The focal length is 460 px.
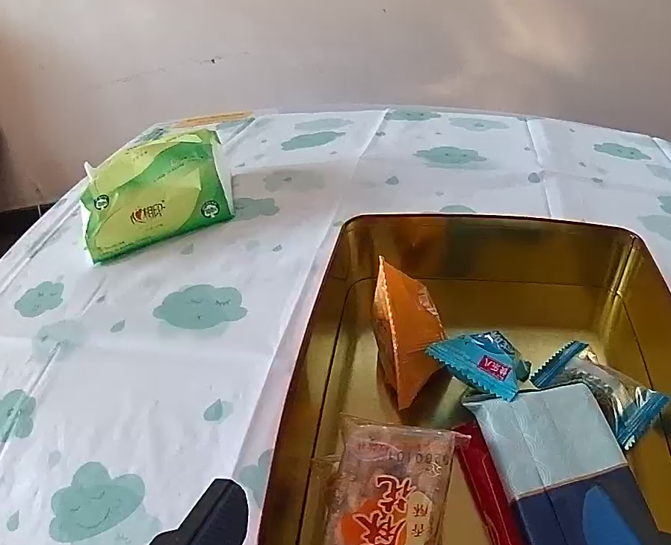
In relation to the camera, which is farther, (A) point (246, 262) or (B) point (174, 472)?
(A) point (246, 262)

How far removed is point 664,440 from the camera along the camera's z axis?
172 millimetres

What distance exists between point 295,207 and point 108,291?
0.547 feet

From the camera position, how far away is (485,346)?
197mm

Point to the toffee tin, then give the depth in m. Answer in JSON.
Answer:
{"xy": [651, 300], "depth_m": 0.203}

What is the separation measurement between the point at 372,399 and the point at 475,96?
3.534 feet

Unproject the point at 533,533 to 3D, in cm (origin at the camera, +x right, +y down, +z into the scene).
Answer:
(6.8, 9.0, 13.1)

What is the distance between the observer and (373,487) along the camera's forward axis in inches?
5.71

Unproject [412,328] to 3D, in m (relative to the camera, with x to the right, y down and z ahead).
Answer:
(0.035, 0.025, 0.205)

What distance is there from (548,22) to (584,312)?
998 millimetres

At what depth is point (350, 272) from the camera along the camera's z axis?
0.894 feet

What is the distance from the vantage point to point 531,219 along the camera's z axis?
0.804 ft

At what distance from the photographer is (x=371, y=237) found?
0.269 meters

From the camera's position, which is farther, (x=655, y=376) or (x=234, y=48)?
(x=234, y=48)

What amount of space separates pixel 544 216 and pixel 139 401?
12.37 inches

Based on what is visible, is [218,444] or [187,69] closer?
[218,444]

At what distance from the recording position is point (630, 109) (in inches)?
37.82

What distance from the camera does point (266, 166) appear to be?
0.459 m
